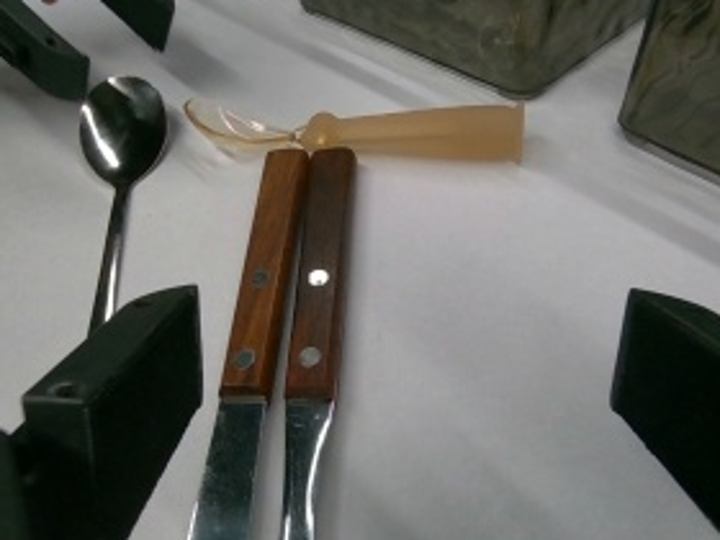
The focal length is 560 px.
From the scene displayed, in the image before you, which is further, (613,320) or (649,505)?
(613,320)

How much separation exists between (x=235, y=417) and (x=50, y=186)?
0.146 metres

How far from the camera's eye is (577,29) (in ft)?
0.702

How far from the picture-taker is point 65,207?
0.708 feet

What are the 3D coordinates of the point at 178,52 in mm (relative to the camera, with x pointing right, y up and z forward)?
(-93, 112, 287)

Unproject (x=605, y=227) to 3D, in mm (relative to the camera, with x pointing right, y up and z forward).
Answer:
(76, 13, 175)

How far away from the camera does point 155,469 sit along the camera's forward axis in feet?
0.266

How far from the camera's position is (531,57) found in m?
0.208

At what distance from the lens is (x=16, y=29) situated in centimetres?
18.6

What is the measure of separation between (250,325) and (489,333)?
66mm

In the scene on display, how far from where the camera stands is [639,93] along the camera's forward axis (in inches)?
7.24

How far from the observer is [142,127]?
0.224 metres

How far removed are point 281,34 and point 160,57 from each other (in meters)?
0.063

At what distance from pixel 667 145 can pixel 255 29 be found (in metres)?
0.207

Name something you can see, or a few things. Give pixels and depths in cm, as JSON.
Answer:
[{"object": "wood-handled knife", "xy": [250, 315], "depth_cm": 15.7}, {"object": "wood-handled fork", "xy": [315, 315], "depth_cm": 15.4}]

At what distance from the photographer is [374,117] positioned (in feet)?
0.671

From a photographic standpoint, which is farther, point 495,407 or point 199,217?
point 199,217

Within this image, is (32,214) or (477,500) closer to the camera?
(477,500)
